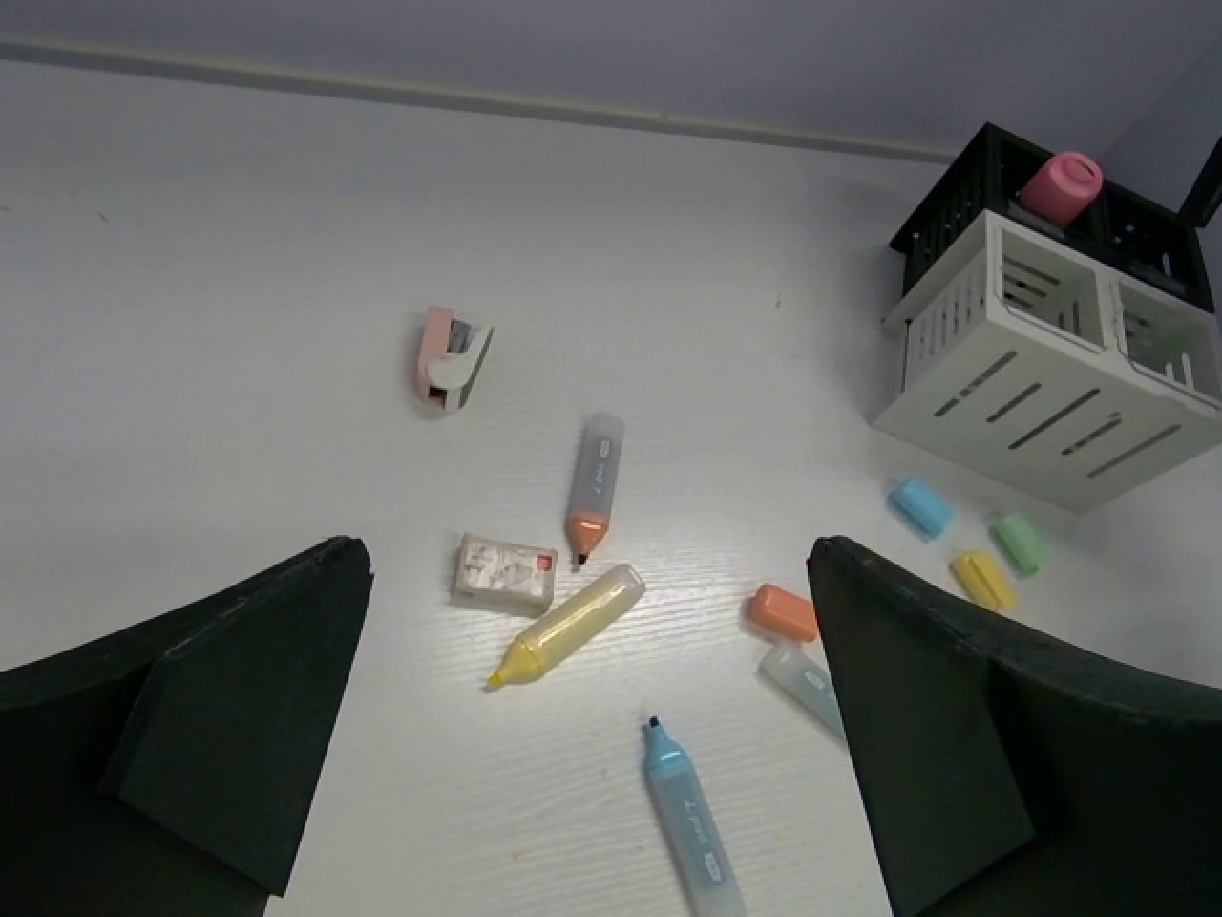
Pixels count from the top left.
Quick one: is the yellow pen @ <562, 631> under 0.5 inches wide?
No
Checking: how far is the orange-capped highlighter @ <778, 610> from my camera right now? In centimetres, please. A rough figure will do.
It's roughly 44 centimetres from the lens.
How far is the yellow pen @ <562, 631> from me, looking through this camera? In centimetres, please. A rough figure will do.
40 centimetres from the camera.
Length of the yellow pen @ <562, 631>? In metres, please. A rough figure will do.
close to 0.10 metres
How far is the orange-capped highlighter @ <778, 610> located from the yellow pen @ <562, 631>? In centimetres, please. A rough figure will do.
Straight line: 13 centimetres.
